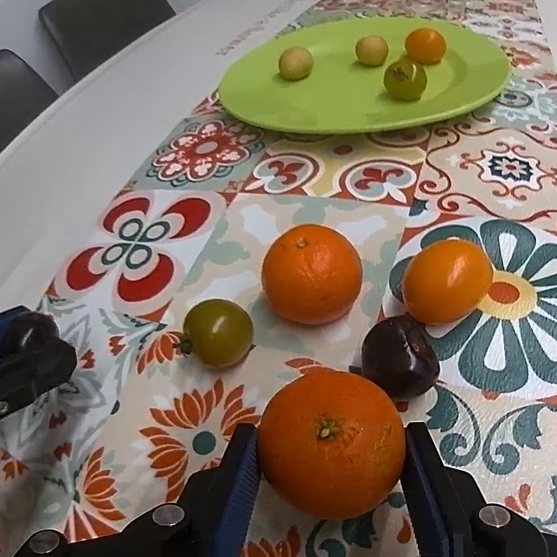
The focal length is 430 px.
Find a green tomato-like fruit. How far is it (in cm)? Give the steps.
Location: (217, 331)
Edge pixels: (187, 312), (247, 352)
Apparent size = sqrt((247 - 187)^2 + (352 - 312)^2) = 72 px
Real size: about 2.8 cm
Distance = focal length * real size / apparent size = 430 * 2.8 / 72 = 16.7 cm
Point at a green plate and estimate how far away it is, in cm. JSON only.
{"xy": [478, 78], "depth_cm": 25.0}
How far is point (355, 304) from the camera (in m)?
0.179
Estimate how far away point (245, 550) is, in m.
0.129
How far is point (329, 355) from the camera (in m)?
0.168
